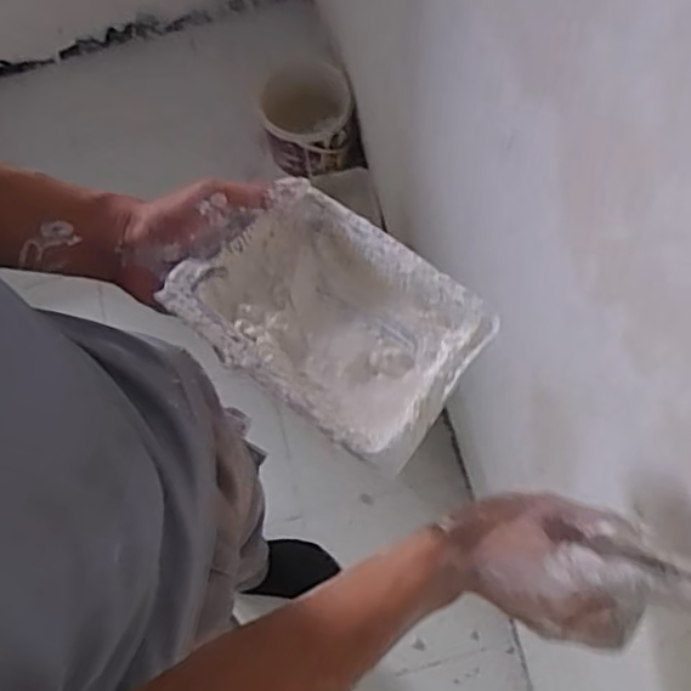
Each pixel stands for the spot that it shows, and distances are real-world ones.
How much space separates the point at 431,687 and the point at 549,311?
84.2 centimetres

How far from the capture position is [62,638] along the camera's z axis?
348 millimetres

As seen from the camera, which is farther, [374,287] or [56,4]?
[56,4]

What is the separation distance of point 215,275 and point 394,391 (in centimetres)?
13.7

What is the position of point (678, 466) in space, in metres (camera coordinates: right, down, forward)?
(0.204, 0.075, 0.452)

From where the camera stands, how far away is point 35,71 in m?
1.642

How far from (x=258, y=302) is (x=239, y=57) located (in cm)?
122.9

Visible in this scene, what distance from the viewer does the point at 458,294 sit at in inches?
17.57

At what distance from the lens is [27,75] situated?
5.383 feet

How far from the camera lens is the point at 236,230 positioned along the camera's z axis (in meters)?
0.483

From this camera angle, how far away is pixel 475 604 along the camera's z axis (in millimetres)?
1250

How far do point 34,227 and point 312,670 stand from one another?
0.312m

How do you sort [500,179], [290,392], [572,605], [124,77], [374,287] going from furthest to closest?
[124,77]
[500,179]
[374,287]
[290,392]
[572,605]

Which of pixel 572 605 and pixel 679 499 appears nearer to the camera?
pixel 572 605

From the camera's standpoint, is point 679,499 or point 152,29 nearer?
point 679,499

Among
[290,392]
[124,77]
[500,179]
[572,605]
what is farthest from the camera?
[124,77]

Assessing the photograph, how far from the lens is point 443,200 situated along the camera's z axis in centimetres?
98.2

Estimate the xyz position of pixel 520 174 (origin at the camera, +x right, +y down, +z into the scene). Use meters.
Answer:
(0.197, -0.193, 0.837)

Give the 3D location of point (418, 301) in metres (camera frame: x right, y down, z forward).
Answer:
(0.047, -0.028, 0.475)

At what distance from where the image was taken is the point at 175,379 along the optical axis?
556 millimetres

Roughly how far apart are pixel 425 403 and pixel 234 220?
171 mm

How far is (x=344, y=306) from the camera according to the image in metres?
0.488

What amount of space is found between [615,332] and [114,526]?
0.330 meters
